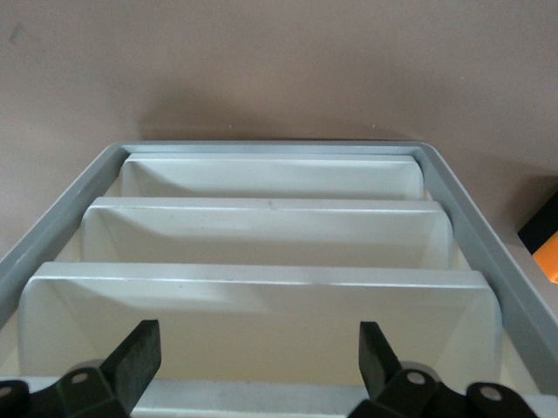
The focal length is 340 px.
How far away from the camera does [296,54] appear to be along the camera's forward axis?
0.850 ft

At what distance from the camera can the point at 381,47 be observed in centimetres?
25.2

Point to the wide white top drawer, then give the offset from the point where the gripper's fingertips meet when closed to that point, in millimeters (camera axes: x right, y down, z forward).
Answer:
(261, 396), offset (2, 12, -29)

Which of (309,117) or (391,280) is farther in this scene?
(309,117)

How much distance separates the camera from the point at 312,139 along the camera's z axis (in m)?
0.303

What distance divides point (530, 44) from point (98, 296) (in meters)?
0.336

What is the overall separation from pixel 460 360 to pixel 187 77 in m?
0.278

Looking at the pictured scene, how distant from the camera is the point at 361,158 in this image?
0.951 feet

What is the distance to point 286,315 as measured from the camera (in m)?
0.193

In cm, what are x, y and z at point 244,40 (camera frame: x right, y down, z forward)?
(-2.8, -13.1, 25.6)

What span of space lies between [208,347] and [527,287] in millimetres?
182

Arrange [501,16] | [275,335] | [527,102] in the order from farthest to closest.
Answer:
[527,102] → [501,16] → [275,335]

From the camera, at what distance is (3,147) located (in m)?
0.331

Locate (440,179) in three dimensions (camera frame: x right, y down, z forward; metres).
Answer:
(0.119, -0.025, 0.252)

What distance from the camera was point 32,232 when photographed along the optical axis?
20.6 cm

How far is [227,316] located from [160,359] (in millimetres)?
50

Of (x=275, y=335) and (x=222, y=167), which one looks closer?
(x=275, y=335)

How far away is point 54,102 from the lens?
11.72 inches
